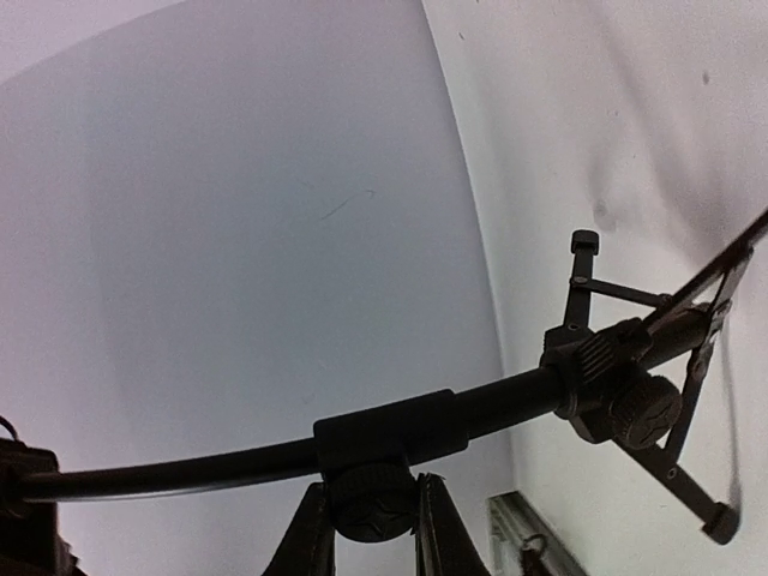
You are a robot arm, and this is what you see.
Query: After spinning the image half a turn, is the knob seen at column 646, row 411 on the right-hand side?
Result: no
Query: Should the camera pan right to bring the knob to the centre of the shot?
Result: yes
